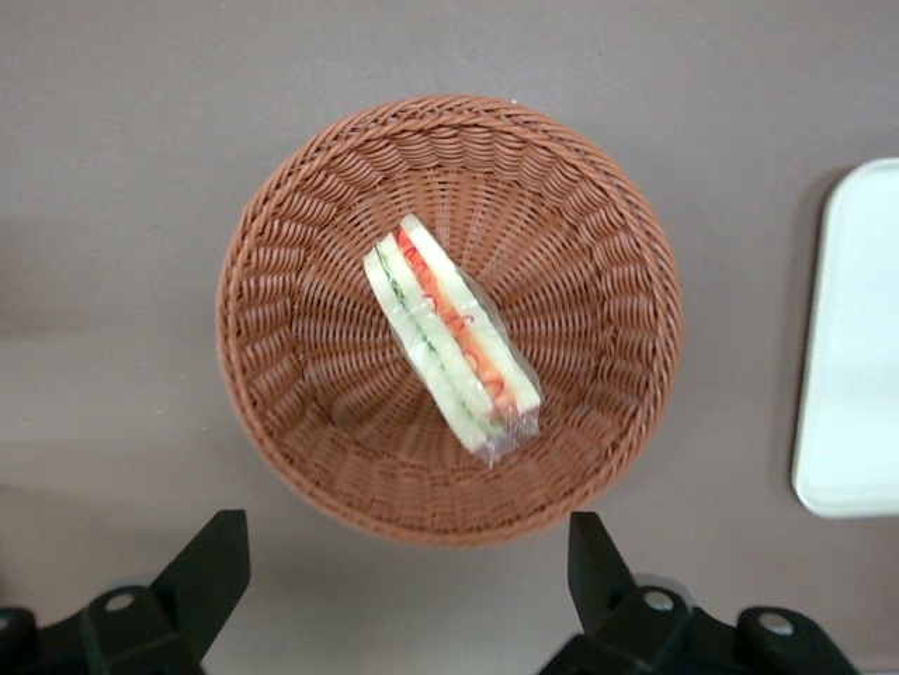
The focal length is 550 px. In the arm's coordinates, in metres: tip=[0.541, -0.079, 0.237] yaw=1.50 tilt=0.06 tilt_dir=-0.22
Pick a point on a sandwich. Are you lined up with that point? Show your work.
Sandwich: at (450, 352)
Where the gripper would land: (430, 390)
Offset right in the image: about 0.010 m
Offset up in the image: about 0.020 m
Image right, in the arm's axes = (cos(yaw), sin(yaw)) = (cos(1.50), sin(1.50)) = (0.071, 0.997)
Image up, in the arm's axes = (-sin(yaw), cos(yaw)) = (-0.997, 0.071)
Move = offset right * image right + offset up * image up = 0.010 * (0.071, 0.997) + 0.020 * (-0.997, 0.071) = (-0.019, 0.011) m
Goal = tip + move = (0.541, -0.079) + (-0.019, 0.011) = (0.522, -0.068) m
Length of the move = sqrt((-0.019)^2 + 0.011^2) = 0.022 m
Lined up (within 0.02 m)? 0.022 >= 0.02, so no
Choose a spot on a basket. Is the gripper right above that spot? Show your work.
Basket: at (295, 366)
Where the gripper would land: (430, 390)
Offset right in the image: about -0.101 m
Offset up in the image: about -0.012 m, ignoring height (the point only appears above the landing spot because of the viewpoint)
Image right, in the arm's axes = (cos(yaw), sin(yaw)) = (cos(1.50), sin(1.50)) = (0.071, 0.997)
Image up, in the arm's axes = (-sin(yaw), cos(yaw)) = (-0.997, 0.071)
Move = offset right * image right + offset up * image up = -0.101 * (0.071, 0.997) + (-0.012) * (-0.997, 0.071) = (0.005, -0.102) m
Goal = tip + move = (0.541, -0.079) + (0.005, -0.102) = (0.546, -0.181) m
Length of the move = sqrt(0.005^2 + (-0.102)^2) = 0.102 m
Lined up (within 0.02 m)? 0.102 >= 0.02, so no
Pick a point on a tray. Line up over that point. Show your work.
Tray: at (850, 352)
Where the gripper would land: (430, 390)
Offset right in the image: about 0.305 m
Offset up in the image: about -0.008 m, ignoring height (the point only appears above the landing spot because of the viewpoint)
Image right, in the arm's axes = (cos(yaw), sin(yaw)) = (cos(1.50), sin(1.50)) = (0.071, 0.997)
Image up, in the arm's axes = (-sin(yaw), cos(yaw)) = (-0.997, 0.071)
Move = offset right * image right + offset up * image up = 0.305 * (0.071, 0.997) + (-0.008) * (-0.997, 0.071) = (0.030, 0.304) m
Goal = tip + move = (0.541, -0.079) + (0.030, 0.304) = (0.571, 0.225) m
Length of the move = sqrt(0.030^2 + 0.304^2) = 0.305 m
Lined up before the move (within 0.02 m)? 0.305 >= 0.02, so no
